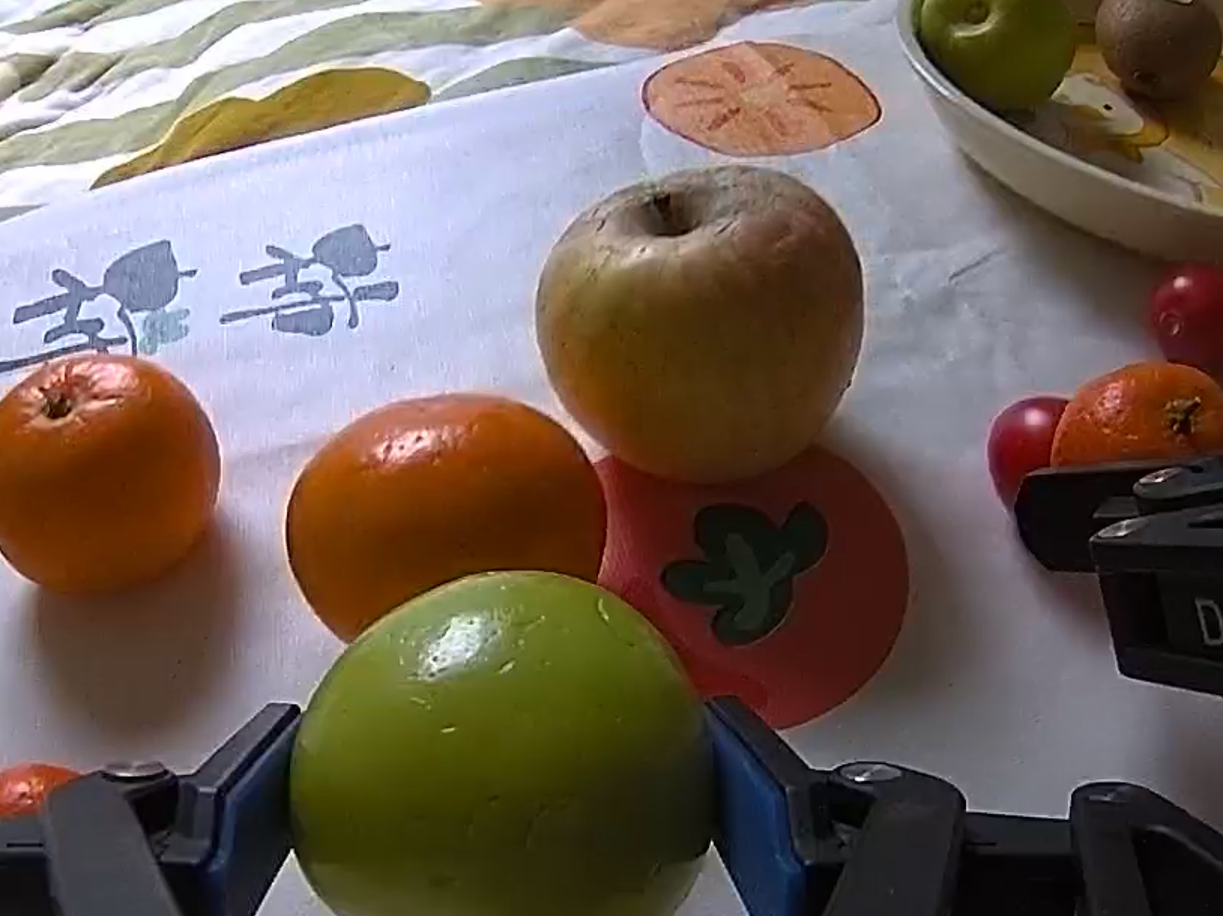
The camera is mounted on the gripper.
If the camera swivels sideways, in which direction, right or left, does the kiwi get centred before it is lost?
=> Right.
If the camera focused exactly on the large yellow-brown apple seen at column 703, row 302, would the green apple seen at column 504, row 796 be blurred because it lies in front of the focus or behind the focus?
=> In front of the focus.
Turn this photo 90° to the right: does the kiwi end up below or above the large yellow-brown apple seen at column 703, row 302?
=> Below.
